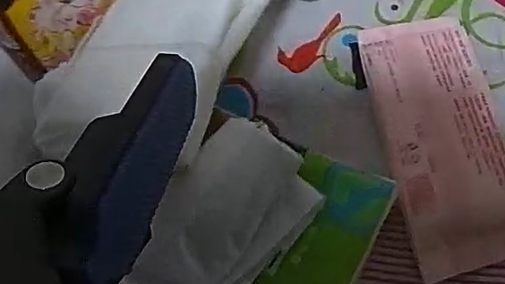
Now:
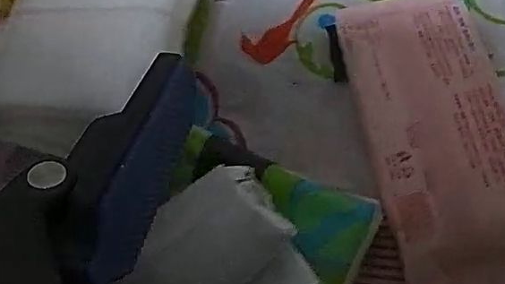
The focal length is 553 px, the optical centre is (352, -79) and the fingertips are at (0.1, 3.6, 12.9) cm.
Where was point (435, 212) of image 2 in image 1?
[437, 193]
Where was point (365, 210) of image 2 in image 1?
[386, 188]
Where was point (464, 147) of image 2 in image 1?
[461, 141]
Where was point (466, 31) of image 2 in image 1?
[465, 51]
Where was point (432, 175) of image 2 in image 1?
[435, 162]
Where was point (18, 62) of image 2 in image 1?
[79, 87]
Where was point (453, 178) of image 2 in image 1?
[452, 166]
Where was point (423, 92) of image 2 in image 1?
[428, 97]
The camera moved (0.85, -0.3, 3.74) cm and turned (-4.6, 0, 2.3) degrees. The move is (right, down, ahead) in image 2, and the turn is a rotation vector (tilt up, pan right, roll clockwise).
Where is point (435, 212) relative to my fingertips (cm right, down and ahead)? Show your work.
In image 1: (437, 193)
Lens distortion: significant, but it mostly cancels in the depth
Without the rotation = (437, 193) rotated by (4.6, 0, -2.3) degrees = (444, 136)
Disparity in y = 136 - 212 = -76 px
Pixels from centre = 136 - (-79) = 215 px
Depth = (focal length * move down - pixels from centre * move ahead) / disparity = (553 * (-0.3) - 215 * 3.74) / (-76) = (-165.9 - 804.1) / (-76) = -970 / (-76) = 12.8 cm
Right of the camera ≈ 2.2 cm
Down from the camera ≈ 7.5 cm
Offset = (right, down, depth) - fingertips = (2.2, 7.5, 12.8) - (0.1, 3.6, 12.9) = (2.1, 3.9, -0.1) cm
Is that point where the fingertips would close? no
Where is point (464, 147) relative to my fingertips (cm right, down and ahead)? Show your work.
In image 1: (461, 141)
Lens distortion: significant, but it mostly cancels in the depth
Without the rotation = (461, 141) rotated by (4.6, 0, -2.3) degrees = (466, 87)
Disparity in y = 87 - 147 = -60 px
Pixels from centre = 87 - (-79) = 166 px
Depth = (focal length * move down - pixels from centre * move ahead) / disparity = (553 * (-0.3) - 166 * 3.74) / (-60) = (-165.9 - 620.84) / (-60) = -786.74 / (-60) = 13.1 cm
Right of the camera ≈ 2.9 cm
Down from the camera ≈ 5.8 cm
Offset = (right, down, depth) - fingertips = (2.9, 5.8, 13.1) - (0.1, 3.6, 12.9) = (2.8, 2.2, 0.2) cm
Is that point where the fingertips would close? no
